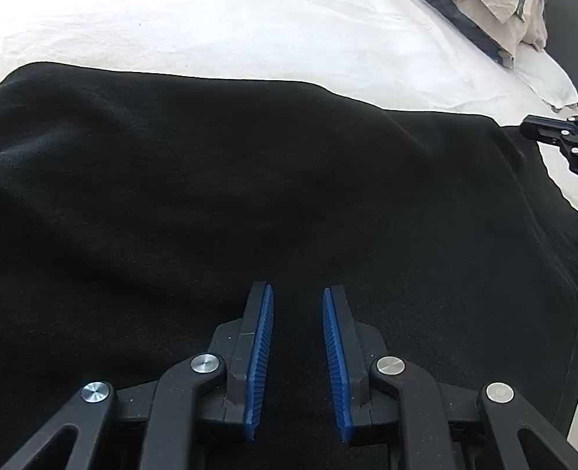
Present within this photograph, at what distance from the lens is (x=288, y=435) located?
4.35 inches

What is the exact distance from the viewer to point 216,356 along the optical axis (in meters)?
0.080

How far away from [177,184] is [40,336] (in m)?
0.080

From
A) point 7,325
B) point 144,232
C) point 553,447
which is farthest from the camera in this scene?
point 144,232

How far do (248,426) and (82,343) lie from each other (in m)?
0.070

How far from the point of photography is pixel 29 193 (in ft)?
0.347

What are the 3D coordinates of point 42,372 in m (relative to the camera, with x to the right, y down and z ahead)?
(-0.081, 0.047, 0.091)

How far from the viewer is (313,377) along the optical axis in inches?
4.88

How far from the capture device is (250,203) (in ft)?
0.491

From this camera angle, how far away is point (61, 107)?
0.126 m

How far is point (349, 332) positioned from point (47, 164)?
0.123 metres

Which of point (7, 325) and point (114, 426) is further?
point (7, 325)

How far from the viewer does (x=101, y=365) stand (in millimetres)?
101

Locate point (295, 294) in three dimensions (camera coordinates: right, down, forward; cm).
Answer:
(0.2, 2.3, 13.9)

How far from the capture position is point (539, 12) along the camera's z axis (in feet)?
2.868

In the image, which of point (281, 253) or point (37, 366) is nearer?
point (37, 366)

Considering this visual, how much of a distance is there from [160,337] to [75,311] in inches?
1.23

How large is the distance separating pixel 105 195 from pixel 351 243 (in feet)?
0.349

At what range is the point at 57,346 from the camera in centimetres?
9.7

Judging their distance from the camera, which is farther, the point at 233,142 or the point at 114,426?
the point at 233,142

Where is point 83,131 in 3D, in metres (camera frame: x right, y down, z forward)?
(-0.086, -0.041, 0.126)

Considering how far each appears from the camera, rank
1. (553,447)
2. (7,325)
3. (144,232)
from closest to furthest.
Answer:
(553,447), (7,325), (144,232)

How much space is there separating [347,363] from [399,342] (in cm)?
7.3
